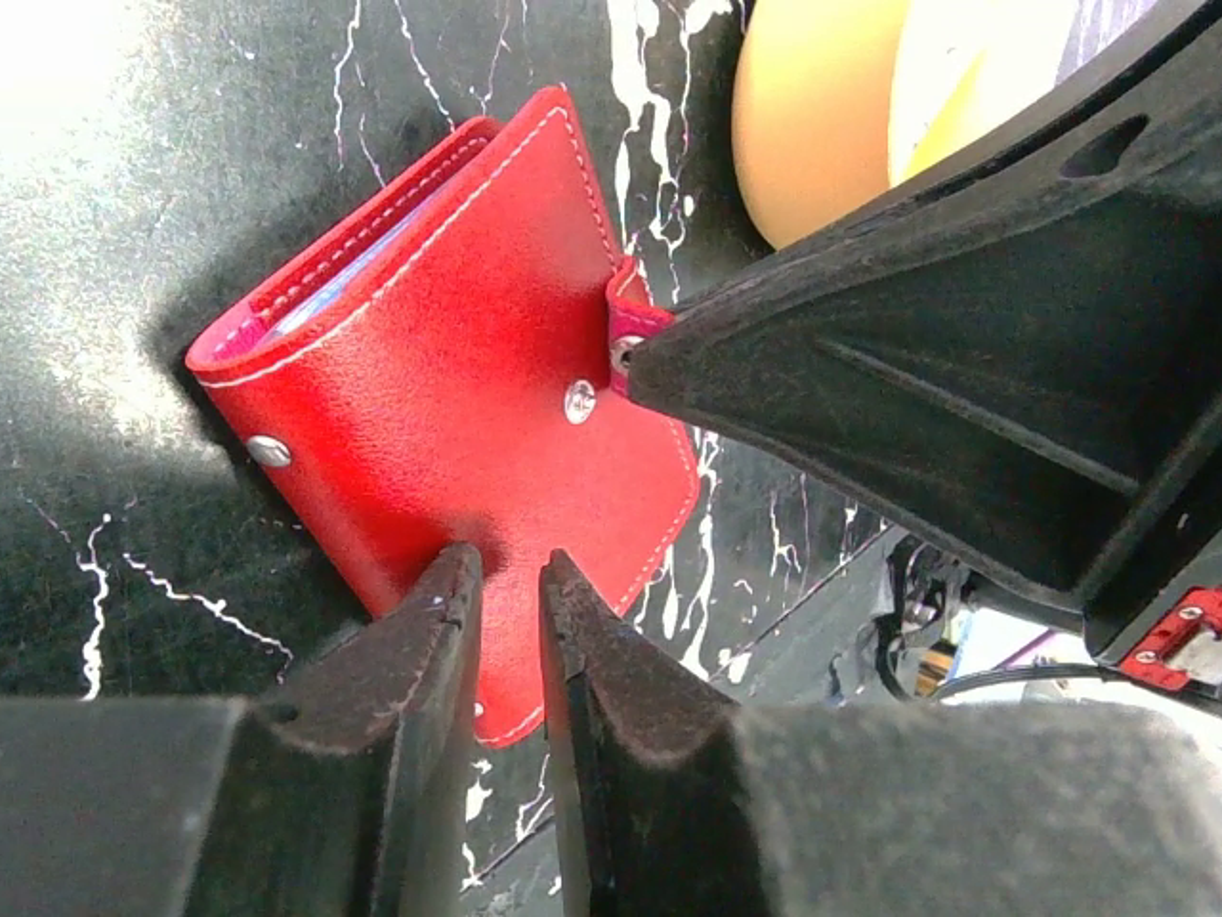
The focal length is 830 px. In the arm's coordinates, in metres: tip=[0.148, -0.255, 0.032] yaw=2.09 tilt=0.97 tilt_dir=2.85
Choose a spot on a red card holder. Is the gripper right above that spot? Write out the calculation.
Red card holder: pixel (411, 411)
Spot straight below the gripper: (491, 559)
Gap right in the image ~ -0.019 m
Gap up in the image ~ 0.032 m
Image right, in the arm's axes = (cos(yaw), sin(yaw)) = (cos(2.09), sin(2.09)) = (-0.496, 0.868)
Image up, in the arm's axes = (-sin(yaw), cos(yaw)) = (-0.868, -0.496)
Move = gap right * image right + gap up * image up = -0.019 * (-0.496, 0.868) + 0.032 * (-0.868, -0.496) = (-0.018, -0.032) m
Goal = tip + move = (0.148, -0.255) + (-0.018, -0.032) = (0.130, -0.287) m
Distance to move = sqrt((-0.018)**2 + (-0.032)**2) = 0.037 m
Lined up (within 0.02 m)? 0.037 >= 0.02, so no
